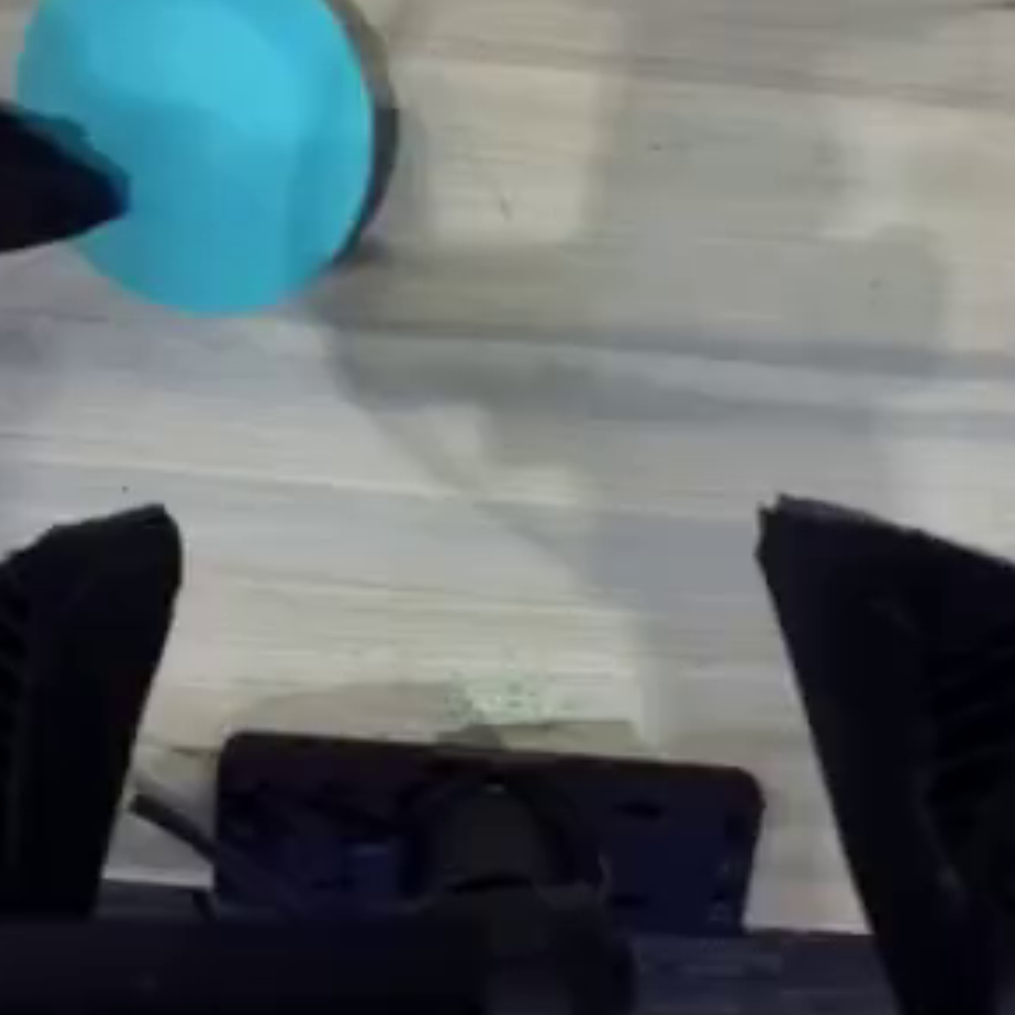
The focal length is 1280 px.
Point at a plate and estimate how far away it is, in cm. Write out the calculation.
Location: (215, 113)
Edges: (106, 157), (376, 40)
Size in the image = √((376 − 106)² + (157 − 40)²) = 294 px
True size ≈ 9.1 cm
Depth = focal length × true size ÷ size in the image = 1280 × 9.1 ÷ 294 = 39.6 cm
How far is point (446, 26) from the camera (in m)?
0.394
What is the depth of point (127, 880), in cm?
48.7
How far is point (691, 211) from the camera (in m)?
0.412
